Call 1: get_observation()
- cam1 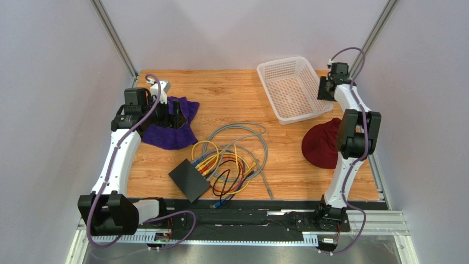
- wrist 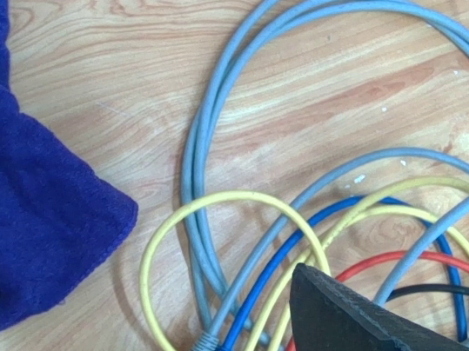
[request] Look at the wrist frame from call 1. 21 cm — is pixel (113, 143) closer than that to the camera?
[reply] Nope
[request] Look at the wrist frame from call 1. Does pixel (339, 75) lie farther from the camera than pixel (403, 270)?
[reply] Yep
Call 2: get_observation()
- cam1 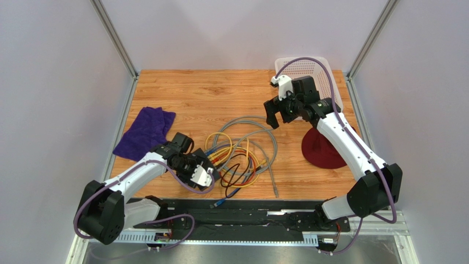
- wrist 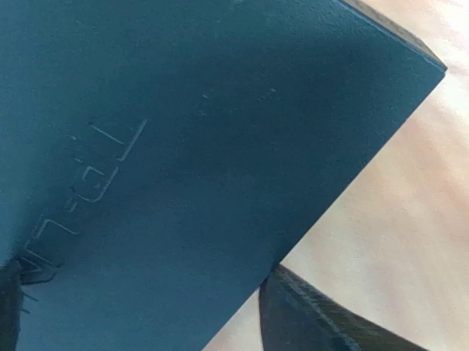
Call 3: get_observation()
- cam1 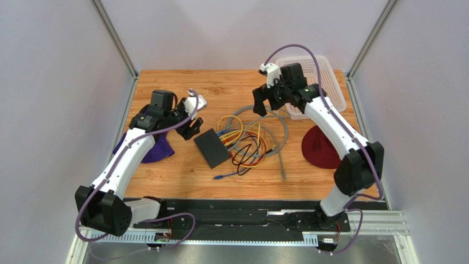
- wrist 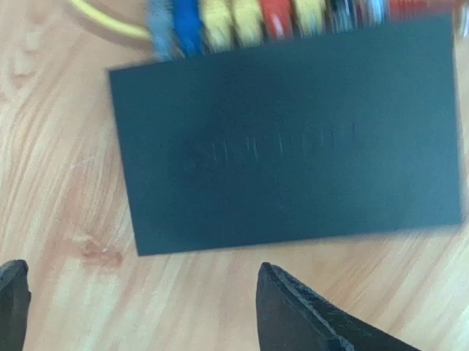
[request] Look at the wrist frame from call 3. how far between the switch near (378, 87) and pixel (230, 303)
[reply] Around 13.8 cm
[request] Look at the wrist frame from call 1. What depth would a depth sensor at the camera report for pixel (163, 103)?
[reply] Around 36.4 cm
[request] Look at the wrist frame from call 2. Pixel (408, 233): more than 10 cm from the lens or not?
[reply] Yep
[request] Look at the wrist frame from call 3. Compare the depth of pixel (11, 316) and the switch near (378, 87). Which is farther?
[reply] The switch near (378, 87)
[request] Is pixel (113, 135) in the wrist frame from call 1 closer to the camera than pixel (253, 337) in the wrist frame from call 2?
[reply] Nope
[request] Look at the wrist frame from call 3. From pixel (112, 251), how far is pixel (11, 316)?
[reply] Around 20.7 cm
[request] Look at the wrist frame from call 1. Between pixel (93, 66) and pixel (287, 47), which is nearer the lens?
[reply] Pixel (93, 66)
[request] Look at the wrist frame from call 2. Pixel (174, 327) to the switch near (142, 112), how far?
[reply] Around 6.2 cm
